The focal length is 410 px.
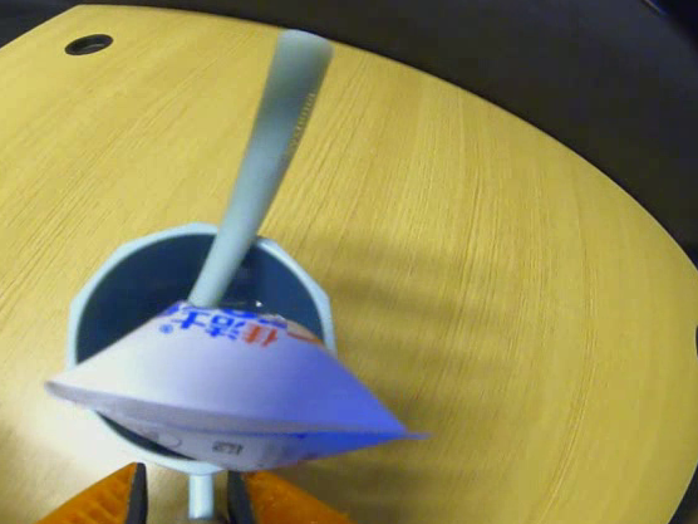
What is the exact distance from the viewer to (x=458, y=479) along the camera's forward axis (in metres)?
0.214

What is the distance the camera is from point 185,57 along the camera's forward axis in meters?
0.338

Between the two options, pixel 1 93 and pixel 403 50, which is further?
pixel 403 50

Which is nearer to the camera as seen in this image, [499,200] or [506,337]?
[506,337]

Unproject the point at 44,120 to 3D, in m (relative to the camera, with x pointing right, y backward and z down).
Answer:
(-0.248, -0.260, -0.155)

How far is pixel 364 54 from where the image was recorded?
16.59 inches

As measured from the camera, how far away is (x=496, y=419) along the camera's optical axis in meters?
0.240

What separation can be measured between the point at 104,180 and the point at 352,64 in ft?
0.989

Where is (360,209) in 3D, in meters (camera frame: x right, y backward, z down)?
(0.010, -0.289, -0.042)

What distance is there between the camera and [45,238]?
20.6 centimetres

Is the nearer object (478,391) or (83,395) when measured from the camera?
(83,395)

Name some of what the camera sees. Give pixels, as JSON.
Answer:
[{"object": "cup", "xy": [131, 289]}, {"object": "toothpaste tube", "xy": [234, 390]}, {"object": "toothbrush", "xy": [264, 152]}]

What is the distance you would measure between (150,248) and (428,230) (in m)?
0.222

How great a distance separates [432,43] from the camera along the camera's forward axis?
376 millimetres

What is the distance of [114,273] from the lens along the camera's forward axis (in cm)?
11.1

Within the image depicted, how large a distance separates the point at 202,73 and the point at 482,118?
0.300m

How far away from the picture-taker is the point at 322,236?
266mm

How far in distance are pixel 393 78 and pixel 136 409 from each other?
43.9 cm
